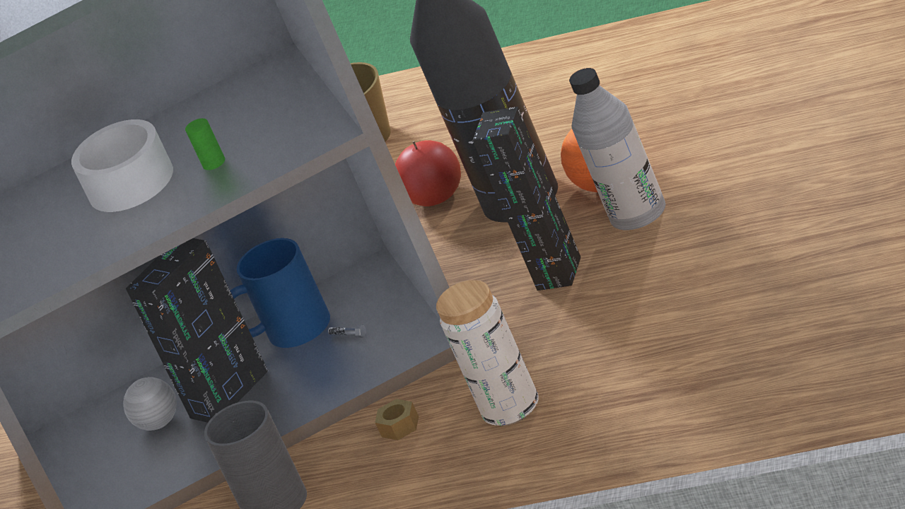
<question>Give the depth of the bolt at pixel (355, 331) relative to the camera. In metres, please.</question>
<answer>About 4.49 m.</answer>
<question>Give the depth of the jar at pixel (486, 353) relative to the camera. In metres, please.</question>
<answer>About 4.25 m.</answer>
<question>Give the depth of the nut at pixel (396, 419) relative to the camera. In metres, please.</question>
<answer>About 4.35 m.</answer>
<question>Give the depth of the spot at (101, 312) relative to the camera. In metres, please.</question>
<answer>About 4.54 m.</answer>
<question>Give the depth of the box at pixel (197, 329) relative to the camera. In metres, please.</question>
<answer>About 4.42 m.</answer>
<question>Give the depth of the spot at (423, 501) relative to the camera. In metres, please.</question>
<answer>About 4.25 m.</answer>
<question>Estimate the camera's range to the spot at (602, 126). In metres, please.</question>
<answer>About 4.44 m.</answer>
<question>Is the distance from the camera to the spot at (407, 63) greater than the distance to the spot at (592, 126)? True or false?</question>
<answer>True.</answer>
